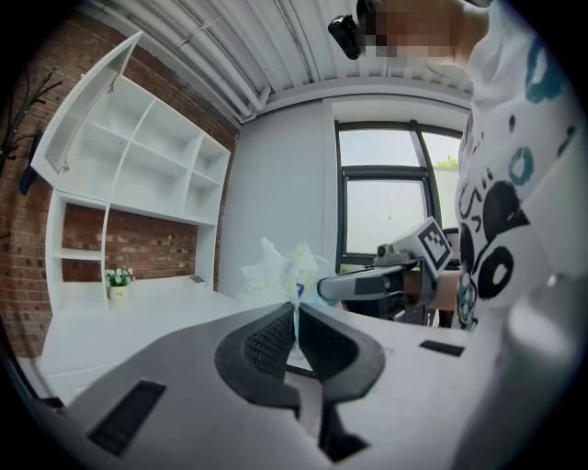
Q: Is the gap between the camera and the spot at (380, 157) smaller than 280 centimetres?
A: yep
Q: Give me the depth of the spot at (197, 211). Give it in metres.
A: 1.05 metres
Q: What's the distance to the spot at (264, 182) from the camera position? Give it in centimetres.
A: 127 centimetres
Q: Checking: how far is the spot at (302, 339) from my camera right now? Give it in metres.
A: 0.09 metres
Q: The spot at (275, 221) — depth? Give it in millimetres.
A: 1178 millimetres
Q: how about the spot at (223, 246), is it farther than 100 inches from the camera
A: nope
